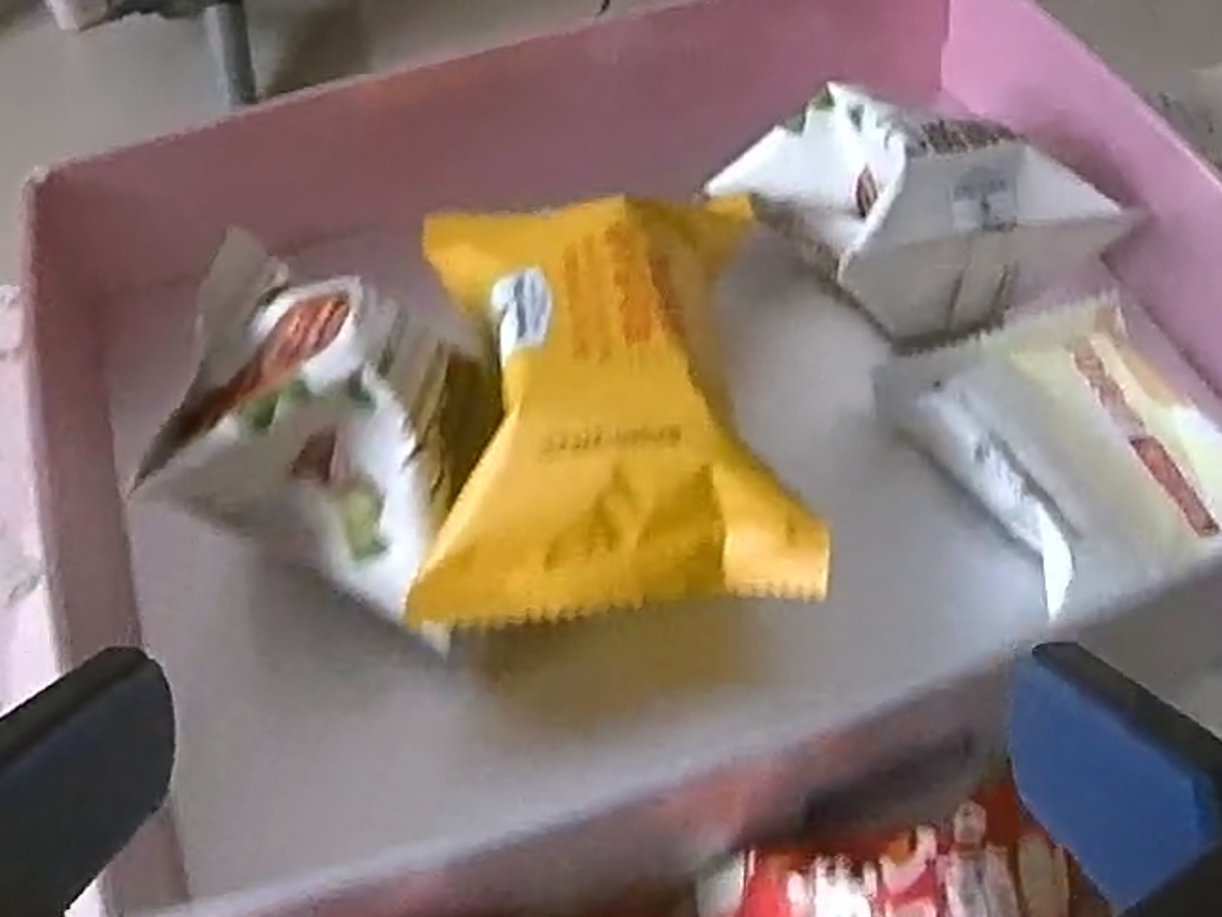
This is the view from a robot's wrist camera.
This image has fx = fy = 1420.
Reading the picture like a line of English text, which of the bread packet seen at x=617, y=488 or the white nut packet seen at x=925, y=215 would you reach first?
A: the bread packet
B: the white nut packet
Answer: A
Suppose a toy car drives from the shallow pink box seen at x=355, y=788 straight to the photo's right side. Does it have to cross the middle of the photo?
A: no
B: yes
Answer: B
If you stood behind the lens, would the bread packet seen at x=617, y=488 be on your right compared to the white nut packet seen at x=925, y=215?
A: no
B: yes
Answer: A
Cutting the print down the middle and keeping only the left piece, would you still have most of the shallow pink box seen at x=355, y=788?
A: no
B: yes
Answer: B
